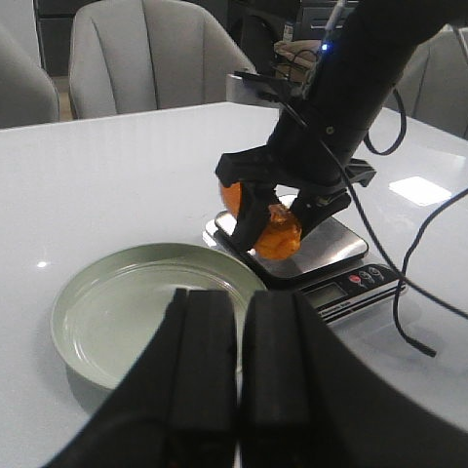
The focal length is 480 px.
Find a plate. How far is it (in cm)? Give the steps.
Location: (108, 311)
Opposite edges: (53, 342), (251, 271)
Size in the image = sqrt((251 - 53)**2 + (342 - 271)**2) = 210 px
Real size ~ 19.4 cm
Distance = focal length * real size / size in the image = 480 * 19.4 / 210 = 44.3 cm
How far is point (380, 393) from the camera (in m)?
0.07
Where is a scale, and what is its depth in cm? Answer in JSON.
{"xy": [331, 268], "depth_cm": 50.1}
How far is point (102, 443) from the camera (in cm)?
6.3
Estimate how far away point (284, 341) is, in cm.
9.3
